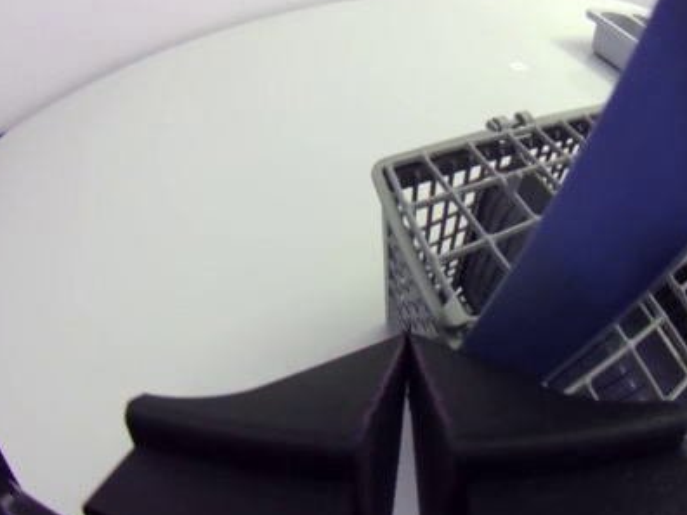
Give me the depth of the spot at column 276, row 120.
32.9 cm from the camera.
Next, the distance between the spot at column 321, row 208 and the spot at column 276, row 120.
11.5 cm or so.
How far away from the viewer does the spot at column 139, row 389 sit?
Roughly 20.7 cm.
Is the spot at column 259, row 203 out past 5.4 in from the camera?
yes
